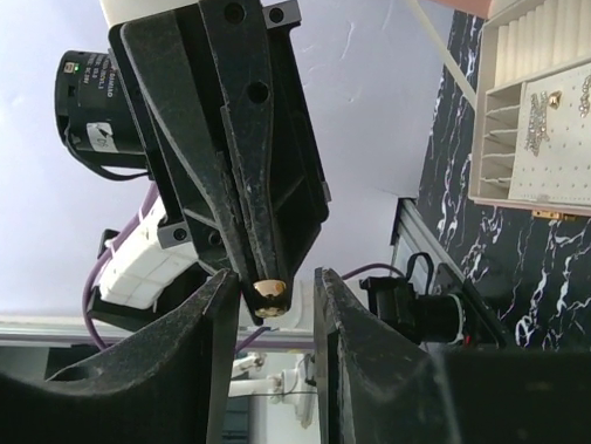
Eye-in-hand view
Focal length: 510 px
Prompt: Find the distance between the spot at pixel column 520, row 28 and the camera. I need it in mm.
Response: Around 436 millimeters

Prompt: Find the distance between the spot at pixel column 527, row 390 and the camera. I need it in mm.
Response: Around 32 millimeters

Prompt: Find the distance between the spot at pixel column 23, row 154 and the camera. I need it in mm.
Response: Around 848 millimeters

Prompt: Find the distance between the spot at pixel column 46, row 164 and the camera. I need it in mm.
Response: Around 857 millimeters

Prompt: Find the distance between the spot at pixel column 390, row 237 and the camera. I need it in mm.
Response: Around 973 millimeters

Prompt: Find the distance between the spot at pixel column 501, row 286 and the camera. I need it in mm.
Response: Around 576 millimeters

